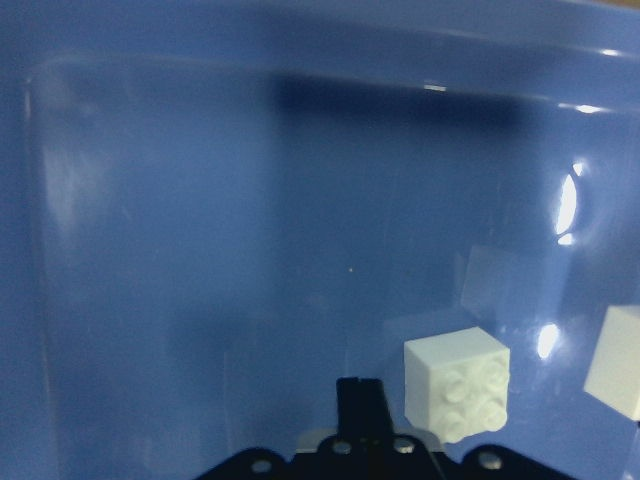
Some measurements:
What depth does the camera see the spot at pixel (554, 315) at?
About 192 mm
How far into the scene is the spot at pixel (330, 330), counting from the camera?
About 163 mm
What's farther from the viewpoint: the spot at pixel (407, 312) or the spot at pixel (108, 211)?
The spot at pixel (407, 312)
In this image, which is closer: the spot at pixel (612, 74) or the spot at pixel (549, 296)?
The spot at pixel (612, 74)
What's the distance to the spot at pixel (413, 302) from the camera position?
About 171 mm
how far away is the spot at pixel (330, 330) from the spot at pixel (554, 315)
About 98 mm
